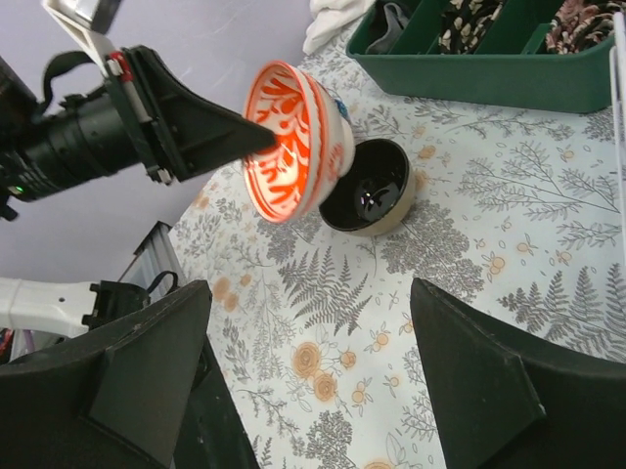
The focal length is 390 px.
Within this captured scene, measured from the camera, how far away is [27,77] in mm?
589

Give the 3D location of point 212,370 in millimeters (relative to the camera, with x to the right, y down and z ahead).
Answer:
(-138, 181, 524)

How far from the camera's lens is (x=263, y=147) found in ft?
1.044

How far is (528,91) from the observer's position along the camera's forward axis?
359mm

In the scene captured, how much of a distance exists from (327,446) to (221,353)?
21.3cm

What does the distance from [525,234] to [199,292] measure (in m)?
0.308

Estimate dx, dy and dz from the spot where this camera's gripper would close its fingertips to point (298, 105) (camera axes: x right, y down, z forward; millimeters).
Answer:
(-10, -124, 153)

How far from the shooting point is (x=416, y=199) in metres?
0.430

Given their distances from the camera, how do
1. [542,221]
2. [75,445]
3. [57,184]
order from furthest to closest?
[542,221]
[57,184]
[75,445]

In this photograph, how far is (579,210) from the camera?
0.320 m

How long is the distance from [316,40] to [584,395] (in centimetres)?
74.1

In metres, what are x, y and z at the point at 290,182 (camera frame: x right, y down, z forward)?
(-0.018, -0.047, 0.316)

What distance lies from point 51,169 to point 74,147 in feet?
0.082

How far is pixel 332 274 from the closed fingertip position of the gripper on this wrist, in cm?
31.5

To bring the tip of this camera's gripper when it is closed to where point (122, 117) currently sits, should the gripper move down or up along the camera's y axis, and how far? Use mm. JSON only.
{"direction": "up", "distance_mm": 105}

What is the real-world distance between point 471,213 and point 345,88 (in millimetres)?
327

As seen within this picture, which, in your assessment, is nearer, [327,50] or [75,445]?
[75,445]

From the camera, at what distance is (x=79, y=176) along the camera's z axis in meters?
0.293

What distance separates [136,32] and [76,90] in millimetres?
138

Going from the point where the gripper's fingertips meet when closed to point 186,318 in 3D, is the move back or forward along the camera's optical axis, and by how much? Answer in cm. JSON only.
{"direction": "back", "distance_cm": 2.7}

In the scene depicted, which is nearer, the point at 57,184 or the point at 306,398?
the point at 57,184

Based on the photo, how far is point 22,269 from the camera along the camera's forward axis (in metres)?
0.734

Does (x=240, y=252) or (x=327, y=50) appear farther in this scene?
(x=327, y=50)

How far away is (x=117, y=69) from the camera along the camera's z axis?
0.259 metres

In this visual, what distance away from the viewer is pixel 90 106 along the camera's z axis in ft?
0.919

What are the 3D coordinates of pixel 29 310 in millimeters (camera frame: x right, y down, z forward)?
(-344, 87, 461)

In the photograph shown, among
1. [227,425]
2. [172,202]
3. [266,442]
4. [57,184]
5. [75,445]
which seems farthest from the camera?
[172,202]
